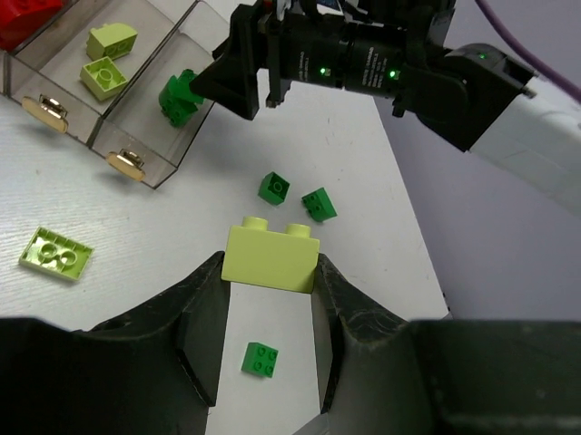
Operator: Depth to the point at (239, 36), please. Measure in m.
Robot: Maybe 0.282 m.
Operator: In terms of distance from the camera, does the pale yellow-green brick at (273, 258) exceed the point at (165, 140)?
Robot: nope
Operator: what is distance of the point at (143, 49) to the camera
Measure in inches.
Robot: The point at (143, 49) sits about 17.0 in away.
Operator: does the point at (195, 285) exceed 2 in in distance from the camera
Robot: yep
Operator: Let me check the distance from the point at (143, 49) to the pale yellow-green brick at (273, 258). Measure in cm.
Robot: Estimated: 41.8 cm.
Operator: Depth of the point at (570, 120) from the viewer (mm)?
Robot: The point at (570, 120) sits about 239 mm away.
